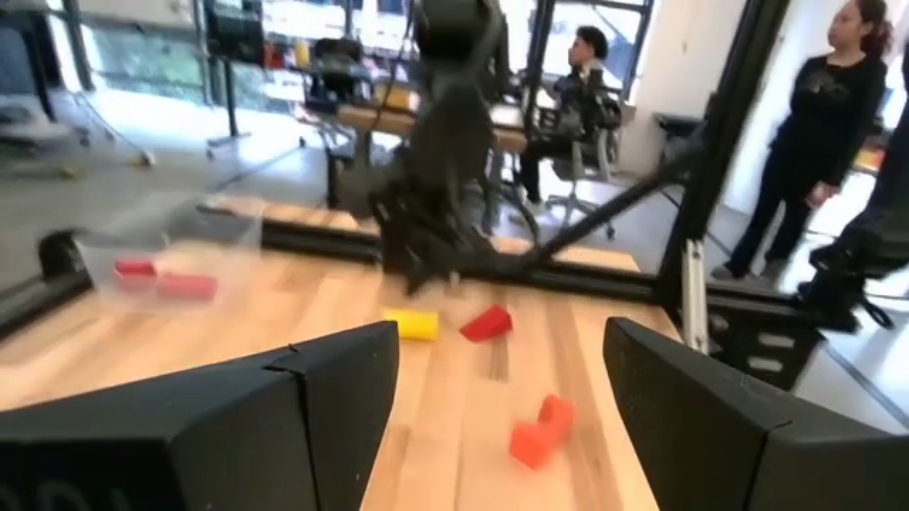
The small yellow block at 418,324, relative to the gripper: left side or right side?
left
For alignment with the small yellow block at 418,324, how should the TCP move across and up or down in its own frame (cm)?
left by 5.8 / down by 19.1
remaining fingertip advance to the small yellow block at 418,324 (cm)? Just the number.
36.7
